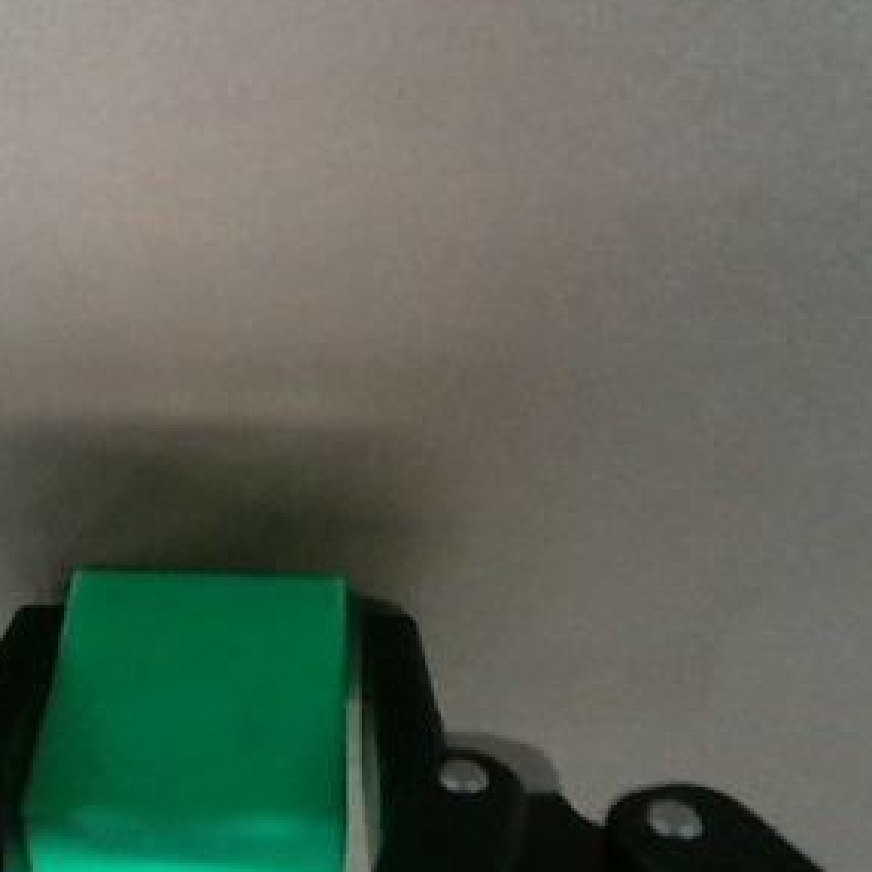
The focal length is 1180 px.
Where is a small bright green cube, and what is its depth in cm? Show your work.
Pixel: (192, 812)
Edge pixels: (33, 772), (349, 782)
Size in the image = sqrt((349 - 33)^2 + (782 - 772)^2) = 316 px
True size ≈ 3.4 cm
Depth = focal length * true size / size in the image = 1180 * 3.4 / 316 = 12.7 cm
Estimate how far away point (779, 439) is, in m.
0.137
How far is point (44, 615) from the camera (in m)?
0.157
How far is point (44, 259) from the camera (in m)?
0.129
